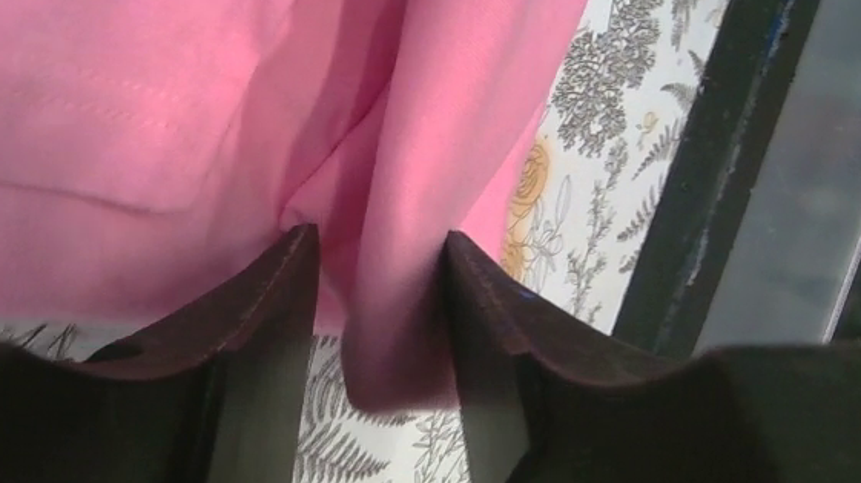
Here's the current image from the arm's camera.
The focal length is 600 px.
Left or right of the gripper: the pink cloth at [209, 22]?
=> It's left for the pink cloth.
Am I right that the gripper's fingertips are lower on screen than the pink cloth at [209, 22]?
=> Yes.
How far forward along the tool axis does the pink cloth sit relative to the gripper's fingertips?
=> Close to 1.8 centimetres.
